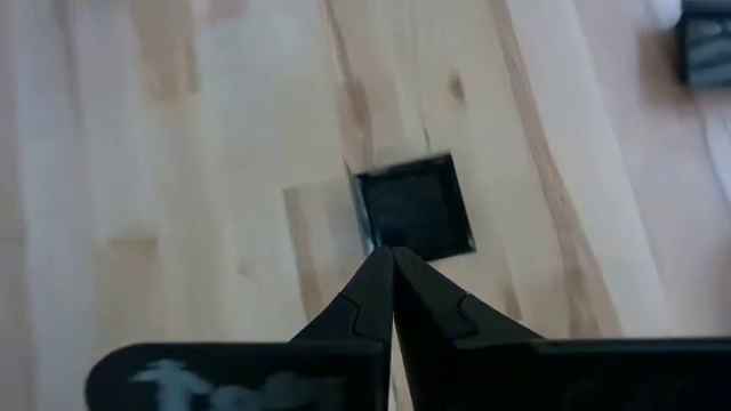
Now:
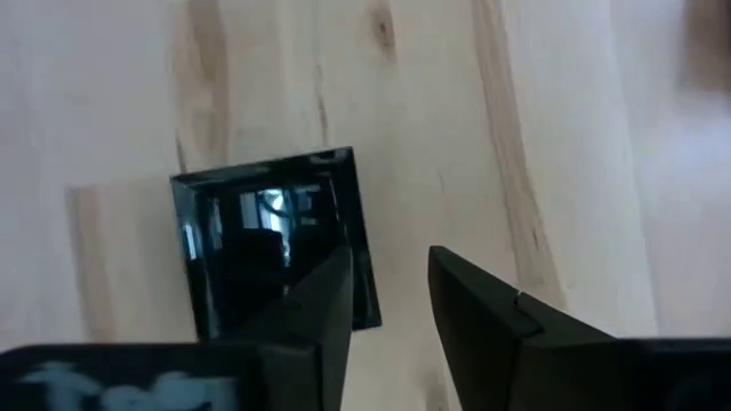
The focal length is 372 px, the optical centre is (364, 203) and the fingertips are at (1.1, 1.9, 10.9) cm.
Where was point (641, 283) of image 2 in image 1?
[635, 223]
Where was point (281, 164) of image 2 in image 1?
[406, 166]
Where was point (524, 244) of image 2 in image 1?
[555, 203]
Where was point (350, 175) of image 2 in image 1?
[450, 167]
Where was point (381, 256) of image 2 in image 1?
[471, 212]
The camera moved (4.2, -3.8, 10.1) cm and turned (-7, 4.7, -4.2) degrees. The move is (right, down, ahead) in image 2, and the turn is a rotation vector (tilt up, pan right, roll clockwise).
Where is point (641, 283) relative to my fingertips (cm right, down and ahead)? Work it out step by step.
In image 1: (635, 223)
Lens distortion: small
With the camera's turn undone = (635, 223) rotated by (7, -4.7, 4.2) degrees = (590, 195)
Disparity in y = 195 − 283 = -88 px
Pixels from centre = 195 − 203 = -8 px
Depth = (focal length × move down − pixels from centre × move ahead) ÷ disparity = (372 × (-3.8) − (-8) × 10.1) ÷ (-88) = (-1413.6 − (-80.8)) ÷ (-88) = -1332.8 ÷ (-88) = 15.1 cm
Right of the camera ≈ 11.4 cm
Down from the camera ≈ 3.3 cm
From the fingertips = (right, down, depth) − fingertips = (11.4, 3.3, 15.1) − (1.1, 1.9, 10.9) = (10.3, 1.4, 4.2) cm
Between the fingers? no
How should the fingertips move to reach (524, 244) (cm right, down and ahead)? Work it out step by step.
In image 1: (555, 203)
Lens distortion: small
With the camera's turn undone = (555, 203) rotated by (7, -4.7, 4.2) degrees = (520, 171)
Disparity in y = 171 − 244 = -73 px
Pixels from centre = 171 − 203 = -32 px
Depth = (focal length × move down − pixels from centre × move ahead) ÷ disparity = (372 × (-3.8) − (-32) × 10.1) ÷ (-73) = (-1413.6 − (-323.2)) ÷ (-73) = -1090.4 ÷ (-73) = 14.9 cm
Right of the camera = (x − centre x) × depth ÷ focal length = (524 − 364) × 14.9 ÷ 372 = 6.4 cm
Down from the camera = (y − centre y) × depth ÷ focal length = (244 − 203) × 14.9 ÷ 372 = 1.6 cm
From the fingertips = (right, down, depth) − fingertips = (6.4, 1.6, 14.9) − (1.1, 1.9, 10.9) = (5.3, -0.3, 4.0) cm
Between the fingers? no
